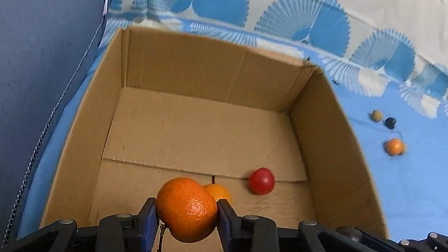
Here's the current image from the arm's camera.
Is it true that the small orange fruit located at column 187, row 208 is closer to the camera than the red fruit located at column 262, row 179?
yes

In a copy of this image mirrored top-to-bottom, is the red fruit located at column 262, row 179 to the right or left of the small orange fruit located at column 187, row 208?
right

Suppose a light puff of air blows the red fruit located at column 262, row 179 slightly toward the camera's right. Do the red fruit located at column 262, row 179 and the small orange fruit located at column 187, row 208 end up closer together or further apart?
further apart

